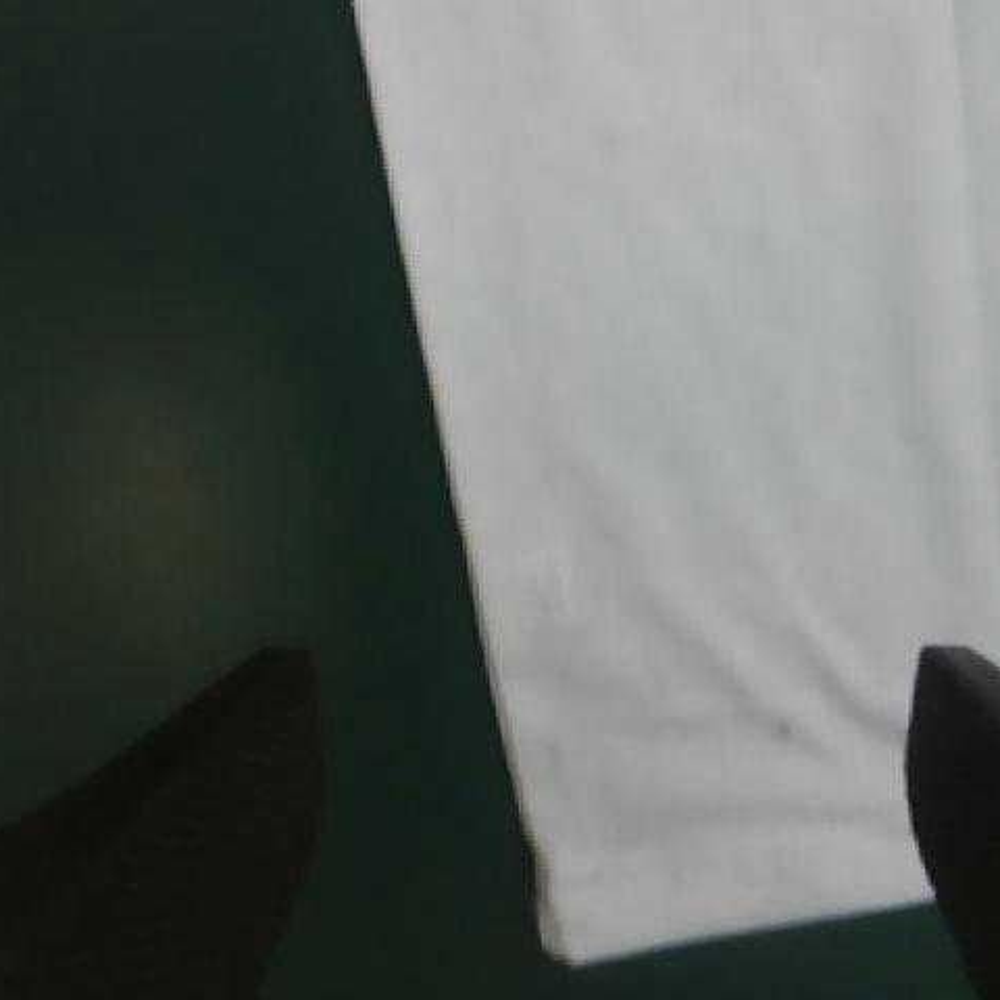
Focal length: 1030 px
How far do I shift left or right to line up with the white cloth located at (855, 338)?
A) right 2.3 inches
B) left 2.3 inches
A
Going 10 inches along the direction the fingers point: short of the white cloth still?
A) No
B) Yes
A
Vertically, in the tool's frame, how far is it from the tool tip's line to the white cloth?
Up 0.4 inches
